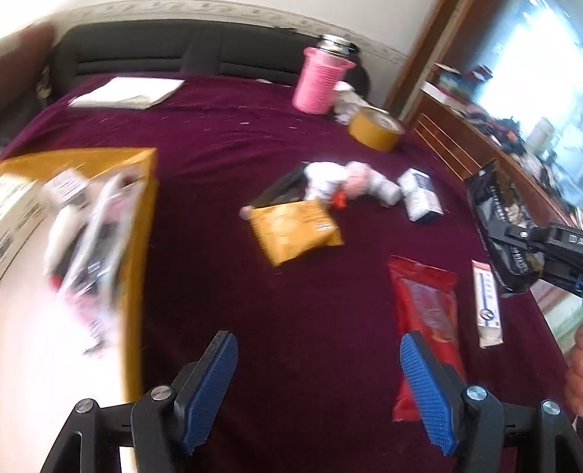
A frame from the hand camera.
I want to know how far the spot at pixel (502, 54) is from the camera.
~38.4 inches
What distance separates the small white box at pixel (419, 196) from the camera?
~14.5 inches
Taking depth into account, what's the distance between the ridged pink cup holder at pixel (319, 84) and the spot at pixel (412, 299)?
~18.8 inches
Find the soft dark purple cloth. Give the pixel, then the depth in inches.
(269, 320), 8.4 inches
